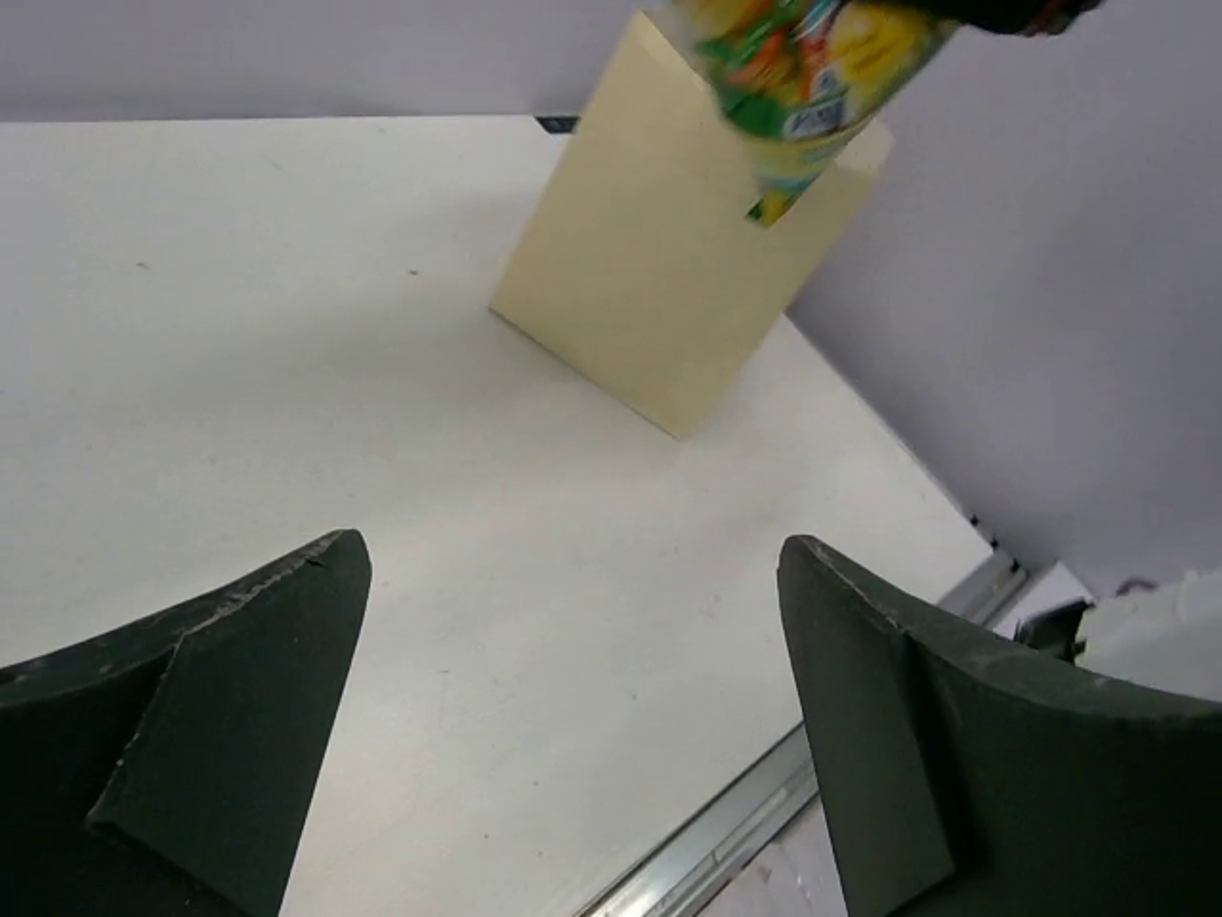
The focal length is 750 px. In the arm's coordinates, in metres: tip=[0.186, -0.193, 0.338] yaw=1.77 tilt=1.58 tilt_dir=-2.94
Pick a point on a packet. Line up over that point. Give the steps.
Packet: pixel (799, 71)
Going straight down, the gripper lands at: (334, 874)
Gap right in the picture ~ 0.085 m
Gap up in the picture ~ 0.243 m
Picture right, in the arm's axes = (cos(yaw), sin(yaw)) = (cos(1.77), sin(1.77)) = (-0.198, 0.980)
Picture up, in the arm's axes = (-sin(yaw), cos(yaw)) = (-0.980, -0.198)
Move = gap right * picture right + gap up * picture up = 0.085 * (-0.198, 0.980) + 0.243 * (-0.980, -0.198) = (-0.255, 0.035) m
Goal = tip + move = (0.186, -0.193) + (-0.255, 0.035) = (-0.069, -0.158) m
Distance to move = sqrt((-0.255)**2 + 0.035**2) = 0.257 m
Lined up before the move (within 0.02 m)? 0.257 >= 0.02, so no
